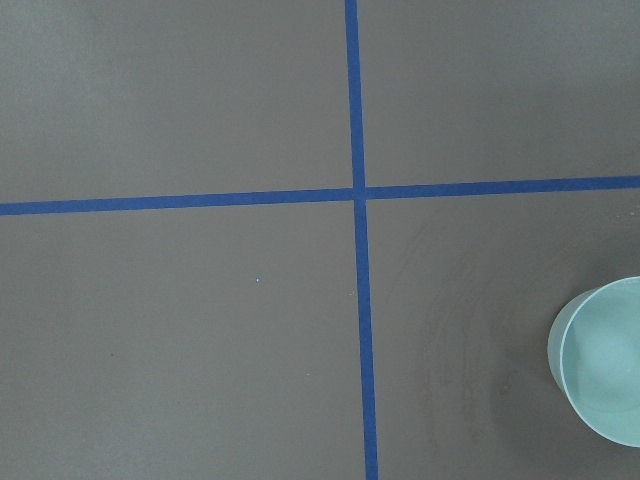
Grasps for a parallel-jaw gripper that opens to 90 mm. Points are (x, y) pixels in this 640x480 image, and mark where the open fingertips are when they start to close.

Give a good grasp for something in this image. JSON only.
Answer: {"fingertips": [[537, 321], [574, 331]]}

